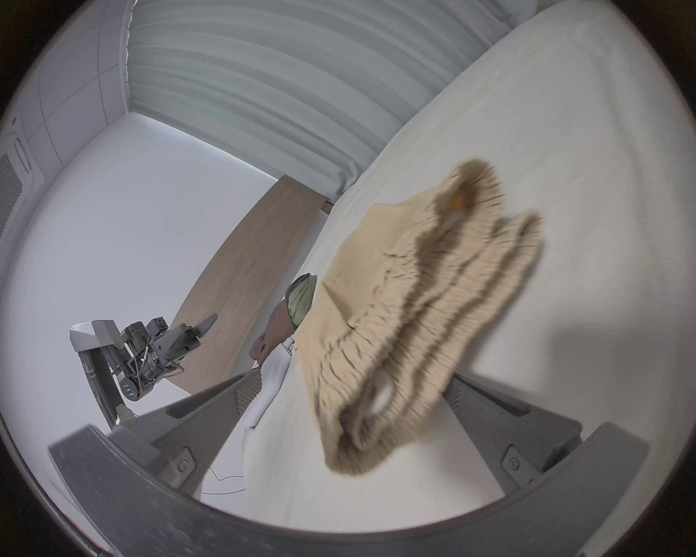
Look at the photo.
[request] Tell me if point (x=513, y=357) is nearer to the camera than 4.5 cm.
A. No
B. Yes
[reply] A.
[request] Say the depth of point (x=337, y=167).
A. 35.8 cm
B. 63.1 cm
C. 111.2 cm
D. 20.3 cm
[reply] C.
[request] In three-dimensional space, how far apart are point (x=343, y=163) and point (x=263, y=152)?
A. 58.1 cm
B. 27.8 cm
[reply] A.
[request] Depth to point (x=443, y=419), please.
A. 11.8 cm
B. 4.9 cm
C. 18.4 cm
D. 7.6 cm
[reply] D.
